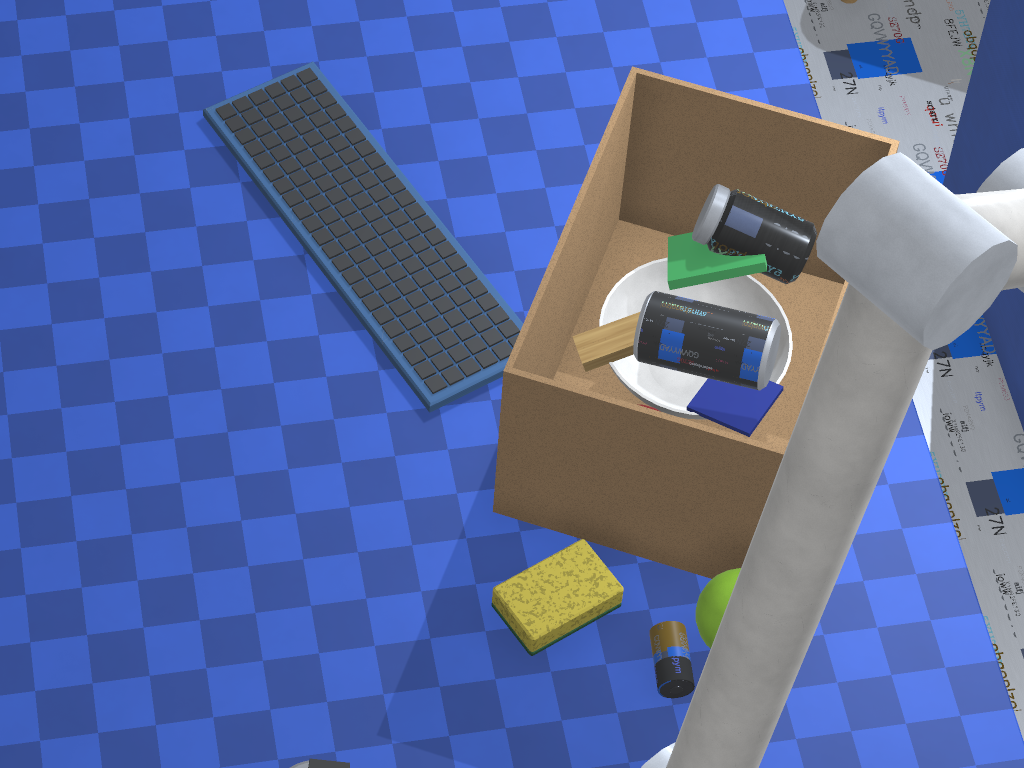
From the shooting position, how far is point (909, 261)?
1851 mm

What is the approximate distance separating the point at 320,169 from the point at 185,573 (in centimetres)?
48.2

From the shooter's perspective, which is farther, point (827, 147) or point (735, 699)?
point (827, 147)

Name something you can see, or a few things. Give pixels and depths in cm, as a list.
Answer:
- jar (755, 232): 269.7 cm
- can (707, 340): 258.2 cm

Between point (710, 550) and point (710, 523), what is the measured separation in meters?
0.04

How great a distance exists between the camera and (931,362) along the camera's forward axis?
3627 millimetres

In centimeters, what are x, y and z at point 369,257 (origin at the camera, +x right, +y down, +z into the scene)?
(-13.9, -12.4, 282.8)

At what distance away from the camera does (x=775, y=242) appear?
8.852 ft

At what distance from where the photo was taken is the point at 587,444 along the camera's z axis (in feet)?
8.35

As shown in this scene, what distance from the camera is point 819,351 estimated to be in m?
2.80

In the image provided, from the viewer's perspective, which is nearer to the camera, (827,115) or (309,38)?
(309,38)

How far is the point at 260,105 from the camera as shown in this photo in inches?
115.61

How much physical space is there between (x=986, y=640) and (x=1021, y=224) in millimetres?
746

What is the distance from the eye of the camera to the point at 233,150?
290.8cm

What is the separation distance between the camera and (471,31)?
3034 mm

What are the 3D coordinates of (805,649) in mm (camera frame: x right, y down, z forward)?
(221, 200, 2173)

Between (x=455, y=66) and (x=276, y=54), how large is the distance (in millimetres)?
186

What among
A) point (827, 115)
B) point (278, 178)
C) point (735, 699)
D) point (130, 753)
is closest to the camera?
point (735, 699)
